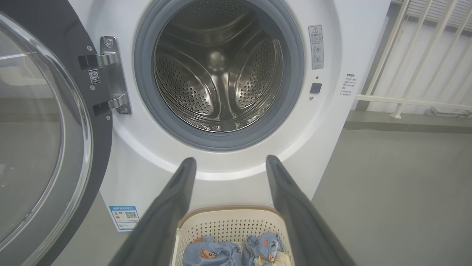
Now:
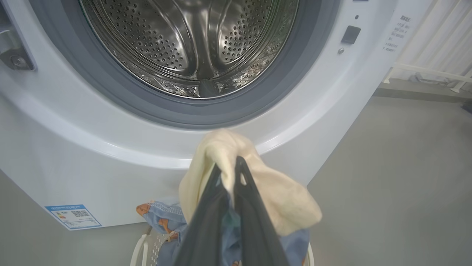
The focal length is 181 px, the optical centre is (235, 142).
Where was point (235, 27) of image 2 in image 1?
[248, 83]
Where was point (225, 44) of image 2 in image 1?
[240, 94]
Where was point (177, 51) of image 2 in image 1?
[206, 100]
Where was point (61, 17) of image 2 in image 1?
[150, 89]
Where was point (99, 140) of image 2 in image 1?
[156, 157]
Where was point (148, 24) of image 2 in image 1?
[186, 83]
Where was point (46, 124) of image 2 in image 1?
[130, 145]
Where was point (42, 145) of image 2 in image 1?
[124, 158]
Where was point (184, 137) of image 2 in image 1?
[209, 157]
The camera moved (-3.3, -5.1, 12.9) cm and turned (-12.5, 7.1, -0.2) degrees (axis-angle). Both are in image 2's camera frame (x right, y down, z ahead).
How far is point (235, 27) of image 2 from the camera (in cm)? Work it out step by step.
Match in image 1: (248, 83)
Lens distortion: small
Corrected for the turn = (248, 83) rotated by (12.5, -7.1, 0.2) degrees = (226, 35)
Shift in x = 226 - 235 = -9 px, too small to triangulate
Depth by eye: about 47.6 cm
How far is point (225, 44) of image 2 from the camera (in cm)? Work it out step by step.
Match in image 1: (240, 94)
Lens distortion: small
Corrected for the turn = (240, 94) rotated by (12.5, -7.1, 0.2) degrees = (217, 48)
Shift in x = 217 - 225 = -8 px, too small to triangulate
Depth by eye: about 49.9 cm
